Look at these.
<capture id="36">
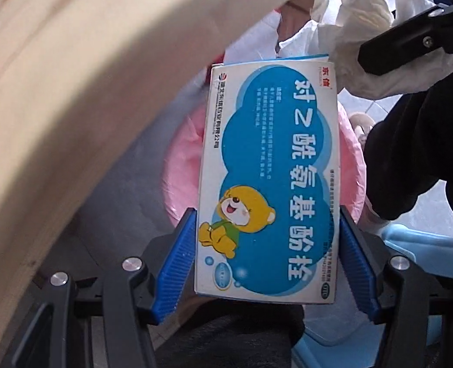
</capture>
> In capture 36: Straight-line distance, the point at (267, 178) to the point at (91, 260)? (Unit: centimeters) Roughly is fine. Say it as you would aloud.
sixty-five centimetres
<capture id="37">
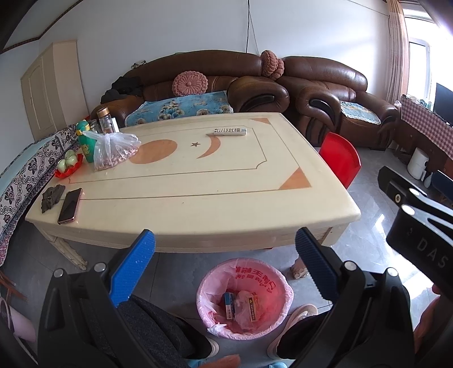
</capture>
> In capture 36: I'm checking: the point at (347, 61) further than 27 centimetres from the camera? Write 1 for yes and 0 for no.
0
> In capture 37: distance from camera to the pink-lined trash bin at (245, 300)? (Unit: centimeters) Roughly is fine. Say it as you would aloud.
fifty-two centimetres
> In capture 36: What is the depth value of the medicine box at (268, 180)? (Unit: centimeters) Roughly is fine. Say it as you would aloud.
eleven centimetres
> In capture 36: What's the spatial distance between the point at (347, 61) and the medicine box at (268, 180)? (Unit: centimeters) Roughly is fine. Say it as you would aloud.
seven centimetres
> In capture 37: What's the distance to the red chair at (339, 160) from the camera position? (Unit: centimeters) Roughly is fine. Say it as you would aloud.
sixty-three centimetres
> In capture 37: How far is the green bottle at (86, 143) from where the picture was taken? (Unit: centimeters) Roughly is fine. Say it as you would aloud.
fifty-eight centimetres
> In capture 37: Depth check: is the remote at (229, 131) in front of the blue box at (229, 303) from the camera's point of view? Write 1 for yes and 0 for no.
0
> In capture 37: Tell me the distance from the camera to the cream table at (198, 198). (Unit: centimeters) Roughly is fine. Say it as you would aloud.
forty-four centimetres
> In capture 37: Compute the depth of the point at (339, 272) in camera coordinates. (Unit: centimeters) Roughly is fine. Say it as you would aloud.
six centimetres
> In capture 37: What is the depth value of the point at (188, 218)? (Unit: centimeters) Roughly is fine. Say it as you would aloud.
thirty-nine centimetres
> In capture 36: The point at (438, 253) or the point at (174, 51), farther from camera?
the point at (438, 253)
